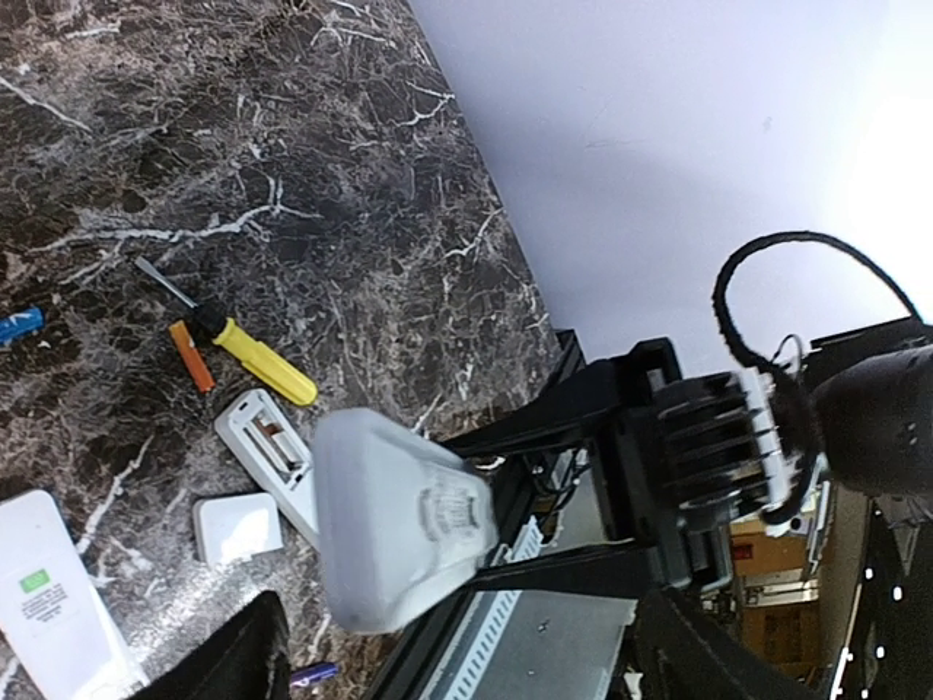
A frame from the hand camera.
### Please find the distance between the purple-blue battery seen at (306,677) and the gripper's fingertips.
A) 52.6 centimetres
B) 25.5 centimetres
B

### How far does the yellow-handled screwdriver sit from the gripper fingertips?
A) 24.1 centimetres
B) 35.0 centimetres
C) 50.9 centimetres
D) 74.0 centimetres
A

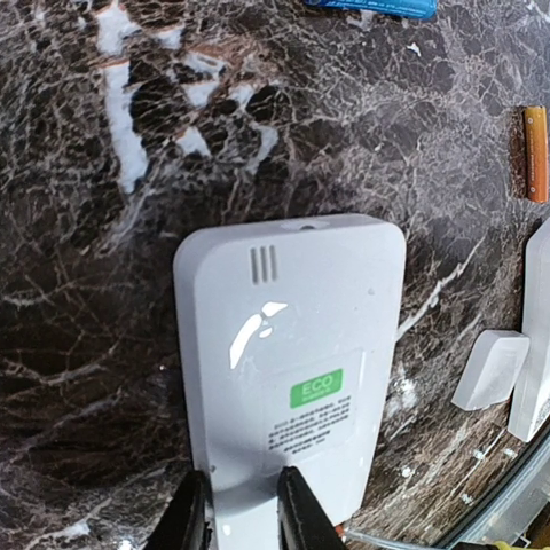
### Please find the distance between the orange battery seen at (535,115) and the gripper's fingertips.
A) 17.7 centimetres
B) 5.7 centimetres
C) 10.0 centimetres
A

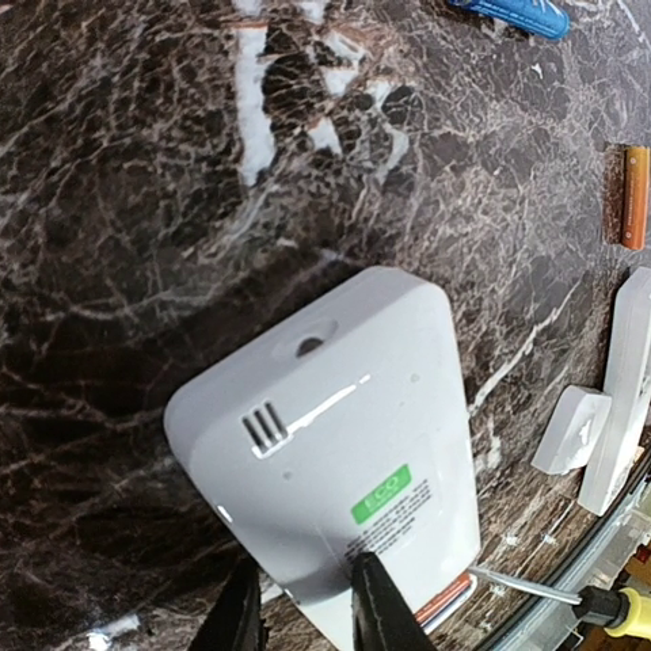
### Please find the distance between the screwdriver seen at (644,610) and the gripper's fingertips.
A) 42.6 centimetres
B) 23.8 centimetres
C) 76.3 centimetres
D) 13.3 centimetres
D

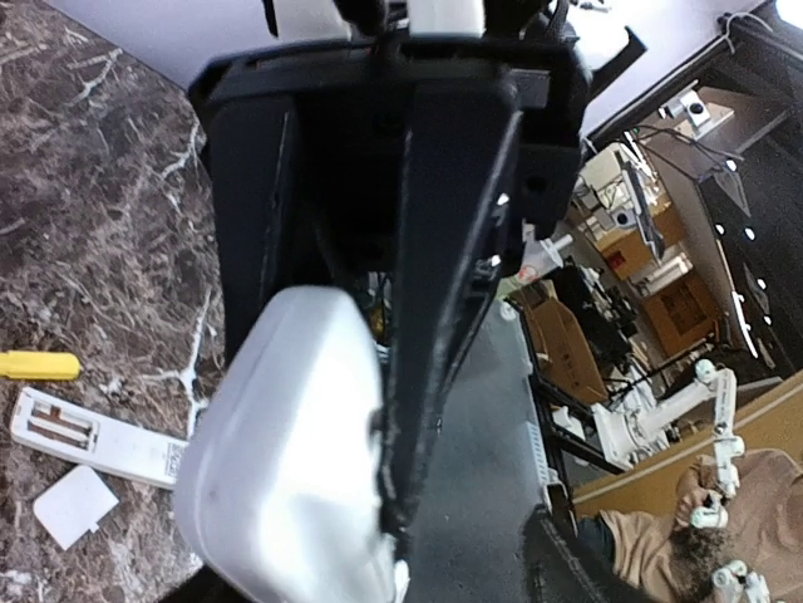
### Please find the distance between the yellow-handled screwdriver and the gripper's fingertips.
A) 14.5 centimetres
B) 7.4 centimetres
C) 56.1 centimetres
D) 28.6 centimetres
D

